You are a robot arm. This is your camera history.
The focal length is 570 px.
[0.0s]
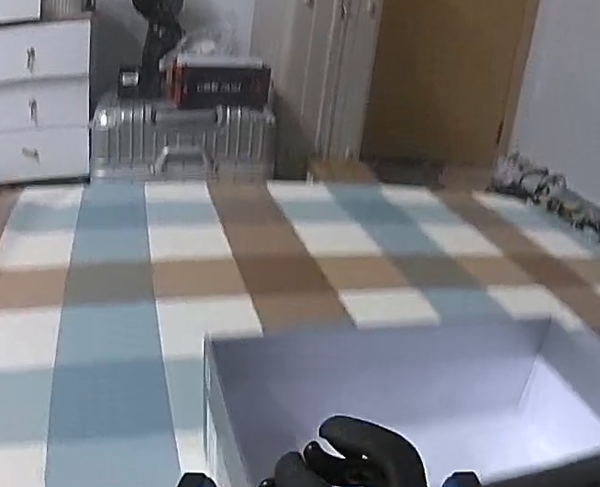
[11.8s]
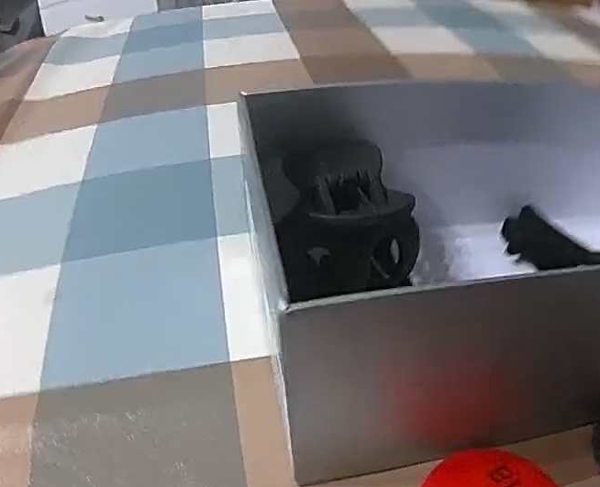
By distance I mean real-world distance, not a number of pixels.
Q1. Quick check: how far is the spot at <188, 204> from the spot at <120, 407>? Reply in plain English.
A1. Approximately 4 in.

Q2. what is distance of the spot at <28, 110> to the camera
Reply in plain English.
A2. That's 13 in.

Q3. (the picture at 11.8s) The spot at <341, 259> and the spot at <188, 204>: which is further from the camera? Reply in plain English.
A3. Farther: the spot at <188, 204>

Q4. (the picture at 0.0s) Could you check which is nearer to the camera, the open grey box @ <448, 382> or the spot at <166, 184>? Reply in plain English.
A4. That would be the open grey box @ <448, 382>.

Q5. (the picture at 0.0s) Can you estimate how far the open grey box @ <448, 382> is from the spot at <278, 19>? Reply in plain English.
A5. 61 in or so.

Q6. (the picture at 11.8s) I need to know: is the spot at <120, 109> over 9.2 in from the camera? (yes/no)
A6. Yes.

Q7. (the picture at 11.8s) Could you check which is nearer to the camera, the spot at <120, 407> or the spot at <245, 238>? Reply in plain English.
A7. The spot at <120, 407> is nearer the lens.

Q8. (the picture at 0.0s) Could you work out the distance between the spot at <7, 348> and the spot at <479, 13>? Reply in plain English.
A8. roughly 93 in

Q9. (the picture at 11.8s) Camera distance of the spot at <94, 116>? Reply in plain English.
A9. The depth is 13 in.

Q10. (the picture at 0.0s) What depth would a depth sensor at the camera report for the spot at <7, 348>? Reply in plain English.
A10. Around 12 in.

